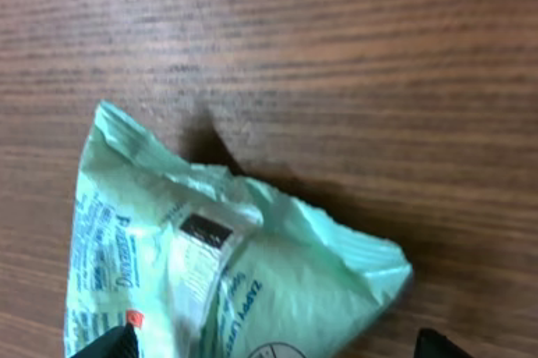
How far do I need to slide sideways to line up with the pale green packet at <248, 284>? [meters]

left: 0.005

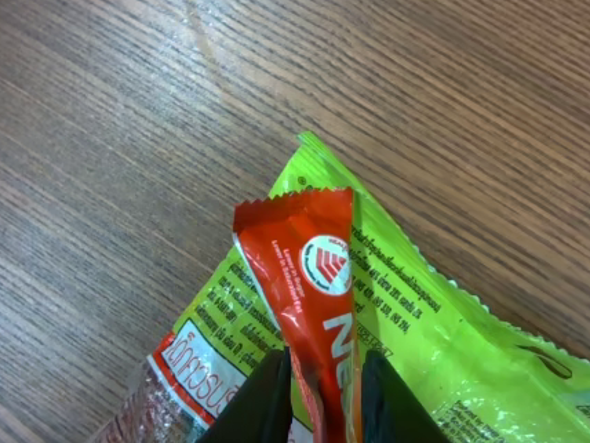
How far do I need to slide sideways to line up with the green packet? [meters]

right: 0.050

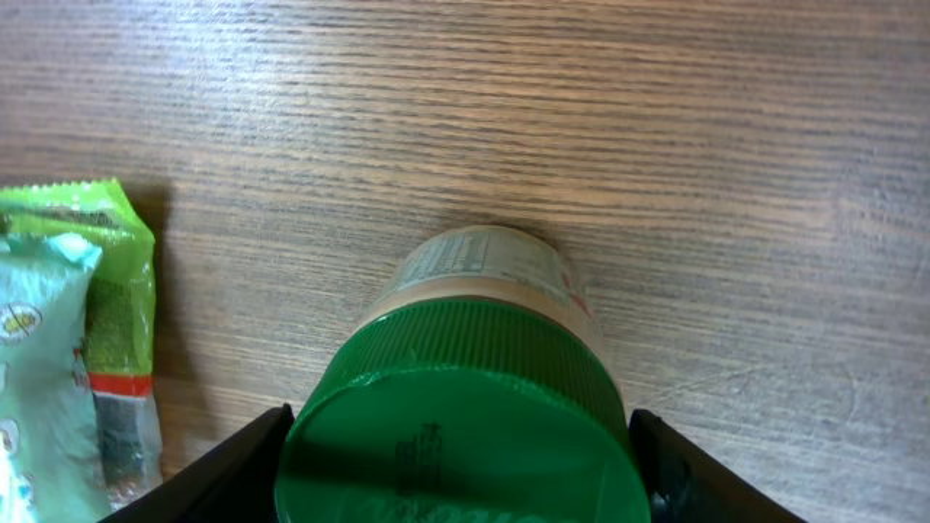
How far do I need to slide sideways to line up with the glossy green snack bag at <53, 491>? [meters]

left: 0.139

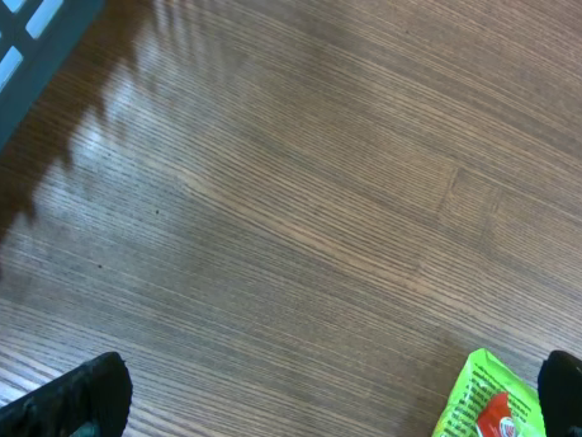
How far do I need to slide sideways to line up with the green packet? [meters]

right: 0.094

